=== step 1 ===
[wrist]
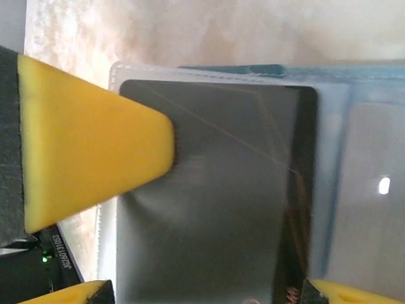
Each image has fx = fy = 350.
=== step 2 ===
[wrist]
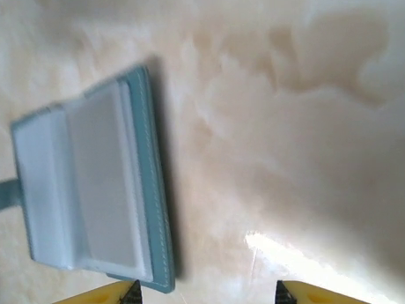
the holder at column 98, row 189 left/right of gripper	Left
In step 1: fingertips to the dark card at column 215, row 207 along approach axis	1.3 centimeters
